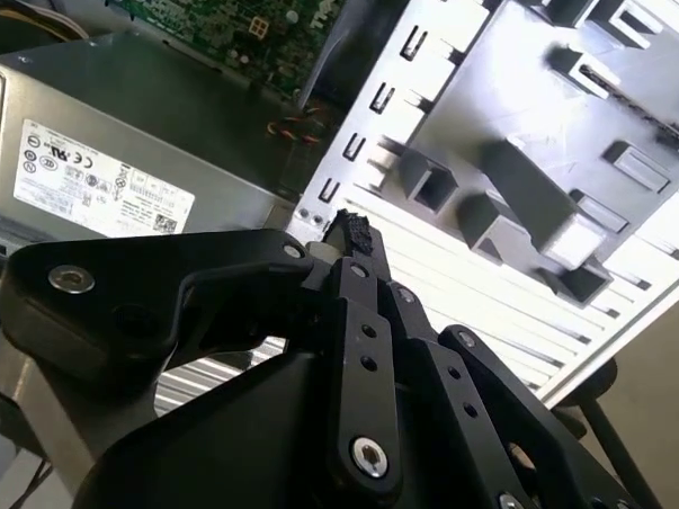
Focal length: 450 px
- Euclidean the surface at <224, 264>–the surface at <619, 318>: 477 mm
- sensor-to-surface at <483, 109> distance: 335 mm
- camera-nearest of the surface at <39, 96> and the surface at <586, 110>: the surface at <39, 96>
- distance to the surface at <252, 30> minus distance to the surface at <53, 210>: 83 mm
- distance from camera to the surface at <224, 264>: 93 mm
- lens-to-surface at <619, 318> distance: 449 mm
